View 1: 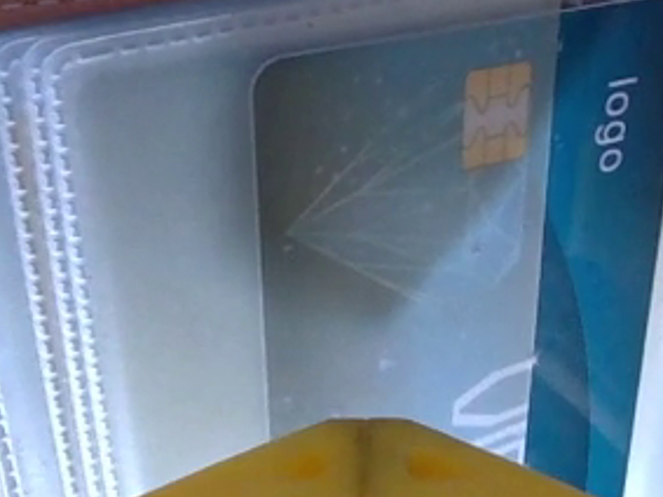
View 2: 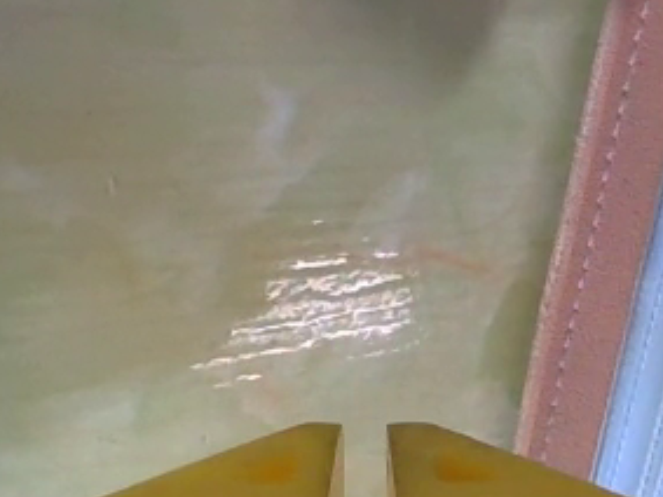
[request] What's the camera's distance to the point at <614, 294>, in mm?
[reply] 121 mm.
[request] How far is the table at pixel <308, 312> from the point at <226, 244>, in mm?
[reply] 15 mm.
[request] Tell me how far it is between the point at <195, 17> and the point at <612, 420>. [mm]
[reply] 81 mm.
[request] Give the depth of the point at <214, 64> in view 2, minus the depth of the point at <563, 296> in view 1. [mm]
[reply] -22 mm.
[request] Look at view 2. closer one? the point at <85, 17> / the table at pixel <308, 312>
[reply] The point at <85, 17>.
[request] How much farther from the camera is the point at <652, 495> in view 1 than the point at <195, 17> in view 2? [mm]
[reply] 58 mm.
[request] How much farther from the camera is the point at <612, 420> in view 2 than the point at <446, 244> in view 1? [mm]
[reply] 31 mm.
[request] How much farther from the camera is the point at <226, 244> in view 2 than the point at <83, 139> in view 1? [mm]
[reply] 21 mm.
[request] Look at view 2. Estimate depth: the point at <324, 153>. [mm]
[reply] 100 mm.
